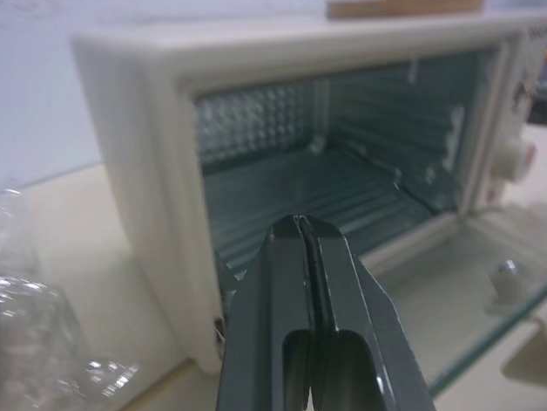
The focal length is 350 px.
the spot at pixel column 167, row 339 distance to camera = 22.9 centimetres.
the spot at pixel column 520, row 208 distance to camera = 36.2 centimetres.
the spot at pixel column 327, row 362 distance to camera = 6.2 centimetres.
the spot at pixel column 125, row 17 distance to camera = 45.2 centimetres.
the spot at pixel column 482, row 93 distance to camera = 26.6 centimetres.
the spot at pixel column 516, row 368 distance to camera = 20.7 centimetres.
